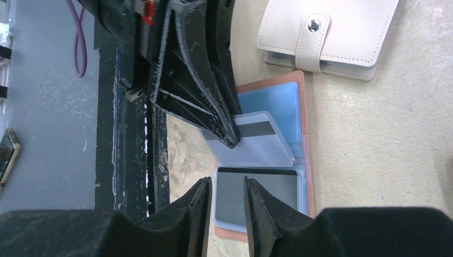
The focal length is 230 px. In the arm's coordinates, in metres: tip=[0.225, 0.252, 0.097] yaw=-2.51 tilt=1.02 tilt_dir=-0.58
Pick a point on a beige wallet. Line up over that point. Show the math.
Beige wallet: pixel (321, 36)
Spot straight below the gripper: (273, 183)
Error right in the image ≈ 0.058 m
Error up in the image ≈ 0.119 m
Image right, in the arm's axes = (cos(yaw), sin(yaw)) = (cos(-2.51), sin(-2.51)) = (-0.807, -0.590)
Image up, in the arm's axes = (-sin(yaw), cos(yaw)) = (0.590, -0.807)
Move = error right · image right + error up · image up = 0.058 · (-0.807, -0.590) + 0.119 · (0.590, -0.807) = (0.023, -0.130) m
Goal = tip + move = (0.225, 0.252) + (0.023, -0.130) = (0.248, 0.122) m
Length of the move = √(0.023² + (-0.130)²) = 0.132 m
Lined up already (within 0.02 m)? 0.132 ≥ 0.02, so no
